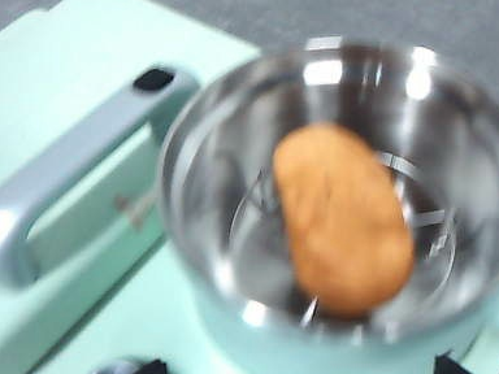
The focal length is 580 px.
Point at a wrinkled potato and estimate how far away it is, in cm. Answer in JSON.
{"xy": [350, 239], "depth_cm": 22.7}
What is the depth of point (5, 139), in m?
0.323
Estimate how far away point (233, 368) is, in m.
0.283
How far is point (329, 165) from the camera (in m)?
0.246
